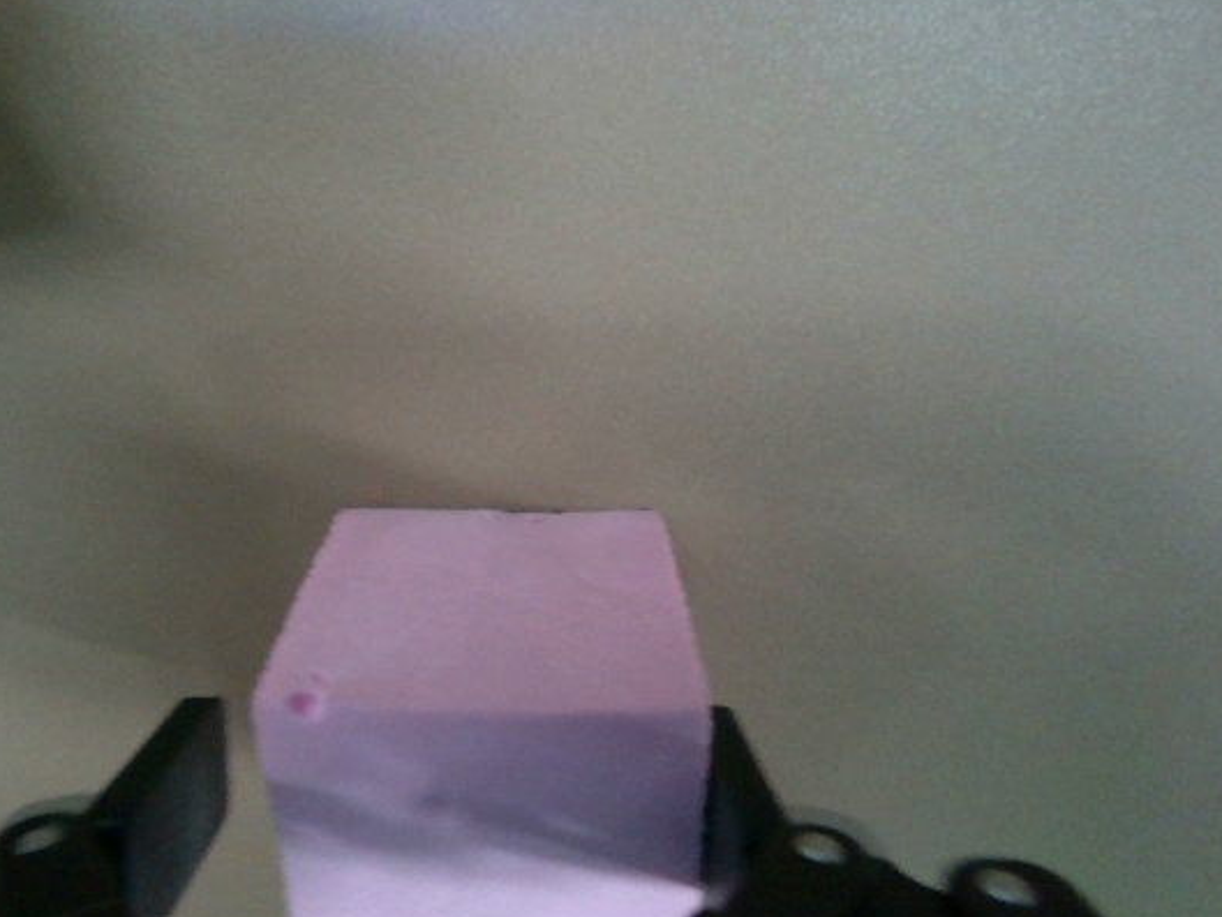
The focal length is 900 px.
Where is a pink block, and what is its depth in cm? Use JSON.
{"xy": [483, 701], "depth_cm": 11.5}
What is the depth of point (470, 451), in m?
0.168
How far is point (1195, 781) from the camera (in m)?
0.193
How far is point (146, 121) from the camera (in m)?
0.147
